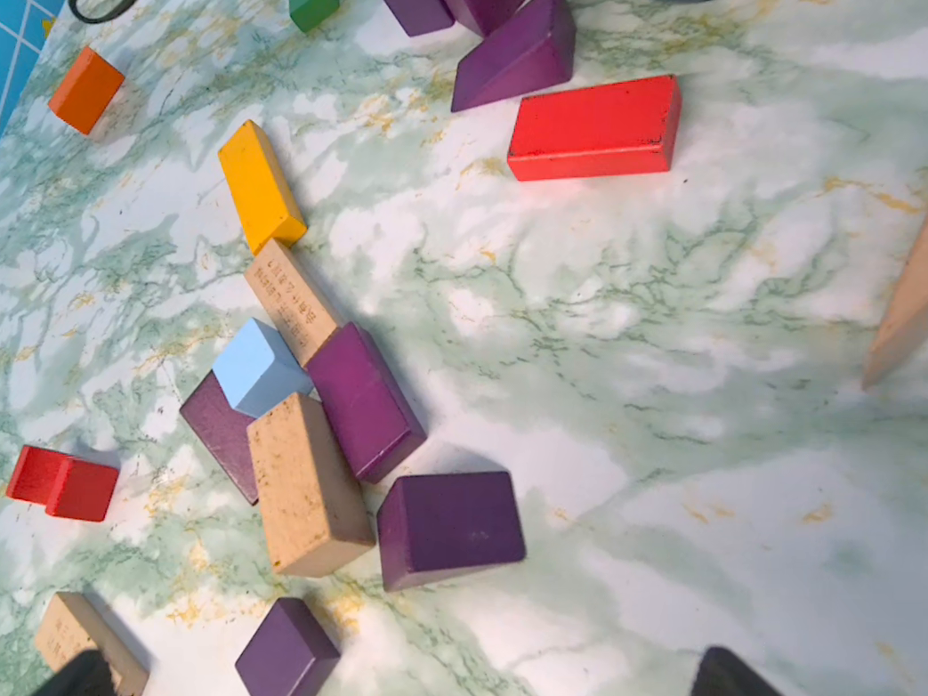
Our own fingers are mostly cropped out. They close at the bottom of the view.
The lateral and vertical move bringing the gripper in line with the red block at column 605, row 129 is 3 inches to the right and 2 inches up.
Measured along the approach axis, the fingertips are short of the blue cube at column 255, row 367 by 6 inches.
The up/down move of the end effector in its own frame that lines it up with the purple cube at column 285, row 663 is 4 inches down.
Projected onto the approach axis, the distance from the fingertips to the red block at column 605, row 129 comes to 7 inches.
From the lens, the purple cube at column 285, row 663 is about 9 inches away.
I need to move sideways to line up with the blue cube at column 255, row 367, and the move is 2 inches to the left.
